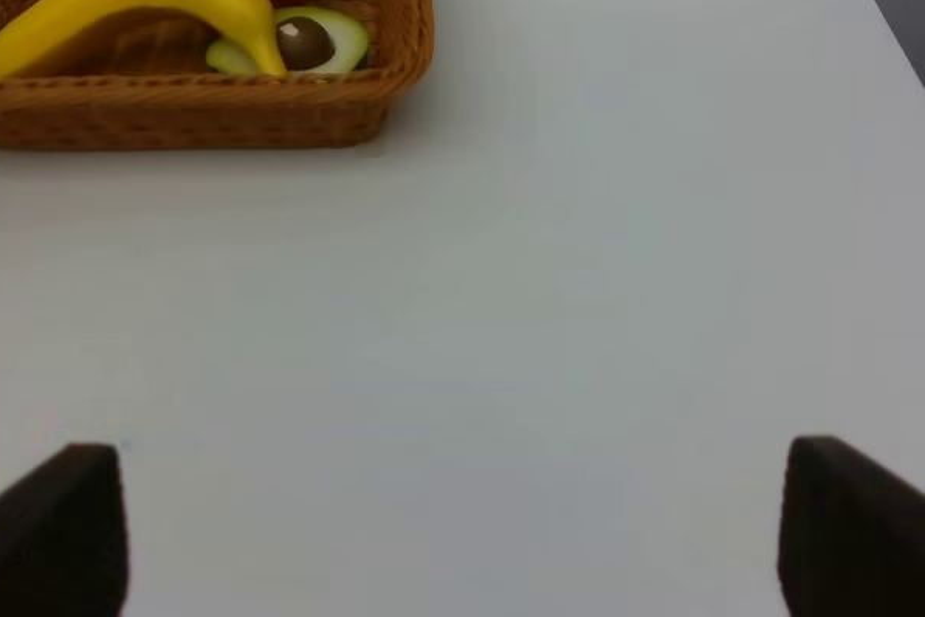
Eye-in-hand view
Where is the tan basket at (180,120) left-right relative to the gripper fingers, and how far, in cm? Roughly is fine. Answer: left: 13 centimeters
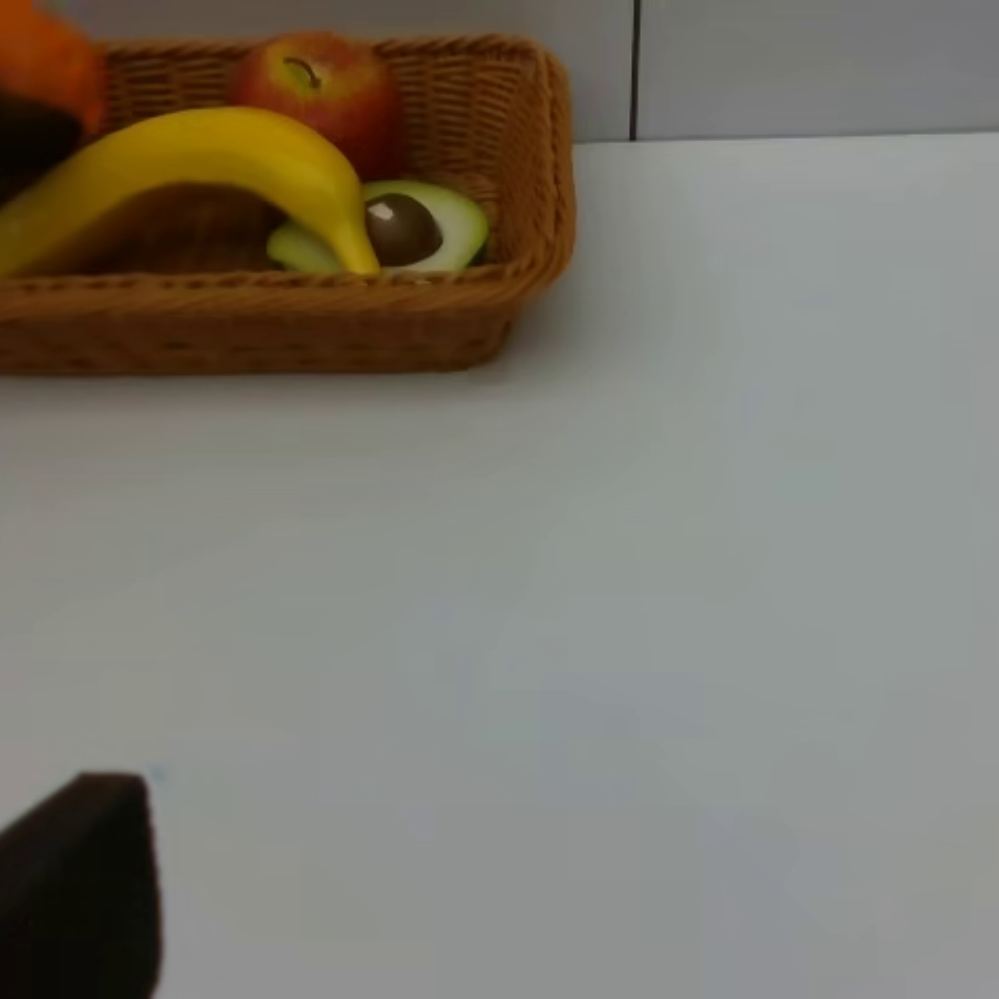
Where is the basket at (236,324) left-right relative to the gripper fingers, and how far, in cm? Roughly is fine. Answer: left: 13 centimeters
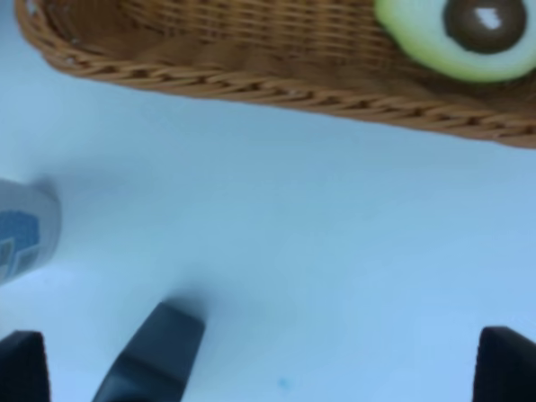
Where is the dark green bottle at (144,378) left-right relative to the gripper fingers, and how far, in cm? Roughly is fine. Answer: left: 5 centimeters
